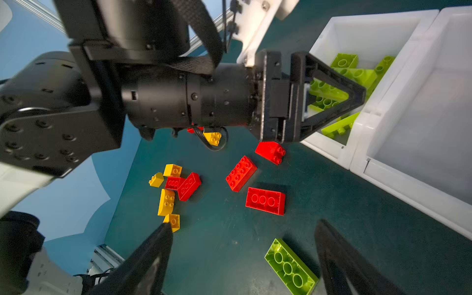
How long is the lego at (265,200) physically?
7 cm
